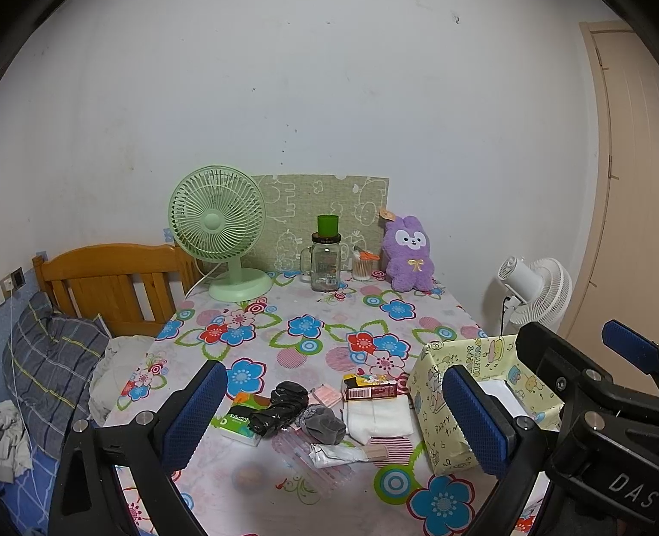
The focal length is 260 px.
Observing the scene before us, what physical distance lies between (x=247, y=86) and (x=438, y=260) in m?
0.794

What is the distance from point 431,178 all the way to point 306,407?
69.8 centimetres

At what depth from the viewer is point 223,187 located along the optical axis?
0.468 metres

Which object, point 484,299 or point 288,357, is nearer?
point 288,357

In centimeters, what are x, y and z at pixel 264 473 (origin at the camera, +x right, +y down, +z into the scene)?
(-7.7, 23.7, 23.1)

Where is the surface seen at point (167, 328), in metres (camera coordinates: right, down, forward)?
(-0.356, 0.125, 0.489)

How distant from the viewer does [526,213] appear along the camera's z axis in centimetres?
77.6

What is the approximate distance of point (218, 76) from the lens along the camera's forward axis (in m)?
0.552

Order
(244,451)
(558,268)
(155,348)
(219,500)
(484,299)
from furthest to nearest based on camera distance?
1. (484,299)
2. (558,268)
3. (155,348)
4. (244,451)
5. (219,500)

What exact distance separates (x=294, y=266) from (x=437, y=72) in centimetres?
76.1

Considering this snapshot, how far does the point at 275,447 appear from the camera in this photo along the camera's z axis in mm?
268

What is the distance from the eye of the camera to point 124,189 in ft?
2.069

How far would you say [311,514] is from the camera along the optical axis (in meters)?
0.186

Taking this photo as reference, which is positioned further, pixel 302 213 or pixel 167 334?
pixel 302 213

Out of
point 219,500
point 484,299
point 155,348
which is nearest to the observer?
point 219,500

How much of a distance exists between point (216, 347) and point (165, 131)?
633 mm

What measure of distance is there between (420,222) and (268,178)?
46.7 centimetres

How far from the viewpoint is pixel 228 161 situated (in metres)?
0.656

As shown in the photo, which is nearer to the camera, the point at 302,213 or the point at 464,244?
the point at 302,213

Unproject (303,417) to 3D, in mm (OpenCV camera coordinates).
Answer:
(-32, 177, 279)

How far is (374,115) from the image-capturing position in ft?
2.111

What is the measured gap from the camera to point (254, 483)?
0.713 feet

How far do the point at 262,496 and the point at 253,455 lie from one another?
0.059 meters
